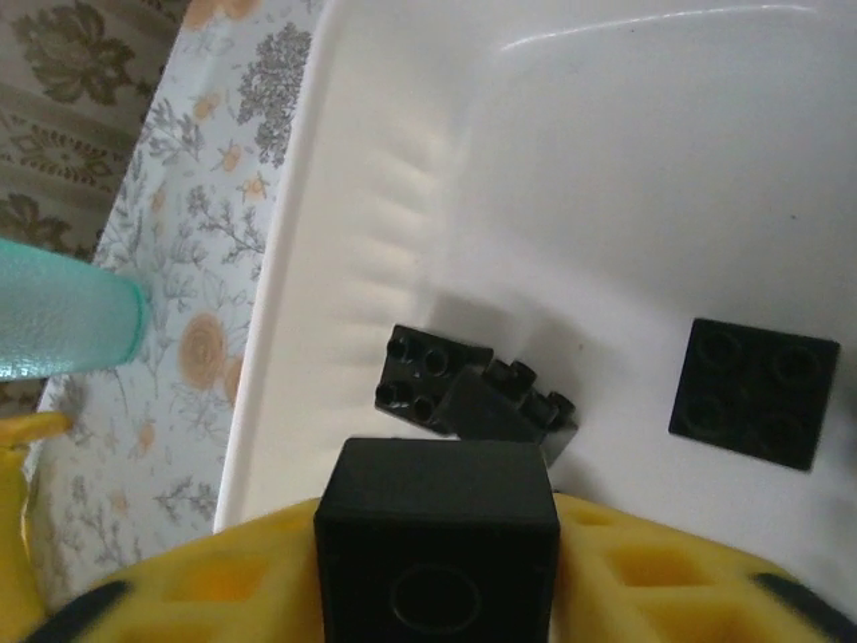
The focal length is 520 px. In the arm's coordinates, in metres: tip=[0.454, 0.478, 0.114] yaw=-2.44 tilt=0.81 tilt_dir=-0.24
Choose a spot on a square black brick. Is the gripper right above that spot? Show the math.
Square black brick: at (435, 536)
Where the gripper would land: (439, 520)
Error right in the image ≈ 0.012 m
Error up in the image ≈ 0.002 m
Image right, in the arm's axes = (cos(yaw), sin(yaw)) = (cos(-2.44), sin(-2.44)) = (-0.764, -0.645)
Image up, in the arm's axes = (-sin(yaw), cos(yaw)) = (0.645, -0.764)
Move = error right × image right + error up × image up = 0.012 × (-0.764, -0.645) + 0.002 × (0.645, -0.764) = (-0.008, -0.009) m
Goal = tip + move = (0.454, 0.478) + (-0.008, -0.009) = (0.446, 0.469) m
Distance to move = √((-0.008)² + (-0.009)²) = 0.012 m
Lined up (within 0.02 m)? 0.012 < 0.02, so yes
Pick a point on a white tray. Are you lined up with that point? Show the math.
White tray: at (335, 268)
Where the gripper would land: (439, 520)
Error right in the image ≈ -0.065 m
Error up in the image ≈ 0.068 m
Image right, in the arm's axes = (cos(yaw), sin(yaw)) = (cos(-2.44), sin(-2.44)) = (-0.764, -0.645)
Image up, in the arm's axes = (-sin(yaw), cos(yaw)) = (0.645, -0.764)
Move = error right × image right + error up × image up = -0.065 × (-0.764, -0.645) + 0.068 × (0.645, -0.764) = (0.094, -0.010) m
Goal = tip + move = (0.454, 0.478) + (0.094, -0.010) = (0.548, 0.468) m
Distance to move = √(0.094² + (-0.010)²) = 0.095 m
Lined up (within 0.02 m)? 0.095 ≥ 0.02, so no
